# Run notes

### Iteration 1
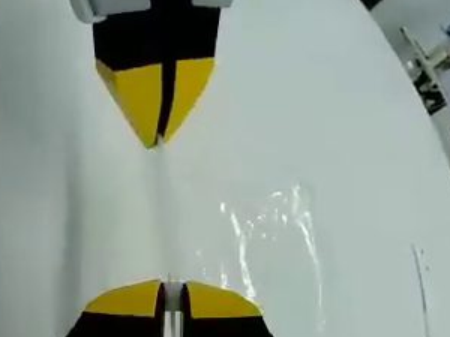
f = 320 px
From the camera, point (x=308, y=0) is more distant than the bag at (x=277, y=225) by 0.362 m.

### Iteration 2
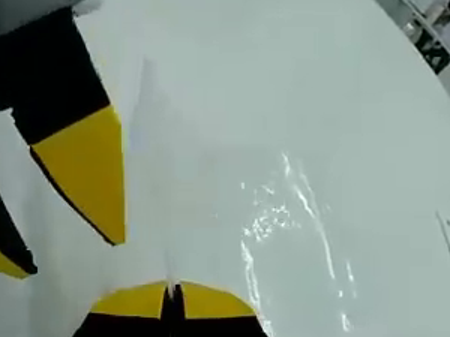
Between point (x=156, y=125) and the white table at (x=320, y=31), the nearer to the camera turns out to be point (x=156, y=125).
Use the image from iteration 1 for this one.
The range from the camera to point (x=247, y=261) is 0.239 m.
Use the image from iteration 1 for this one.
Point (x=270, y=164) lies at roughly 0.301 m from the camera.
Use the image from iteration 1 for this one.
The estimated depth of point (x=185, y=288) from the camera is 0.109 m.
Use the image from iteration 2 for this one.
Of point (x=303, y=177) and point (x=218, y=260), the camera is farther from point (x=303, y=177).
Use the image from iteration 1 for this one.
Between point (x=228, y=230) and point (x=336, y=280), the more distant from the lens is point (x=336, y=280).
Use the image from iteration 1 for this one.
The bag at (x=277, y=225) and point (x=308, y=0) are 0.578 m apart.
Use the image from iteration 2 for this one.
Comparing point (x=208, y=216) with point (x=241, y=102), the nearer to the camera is point (x=208, y=216).
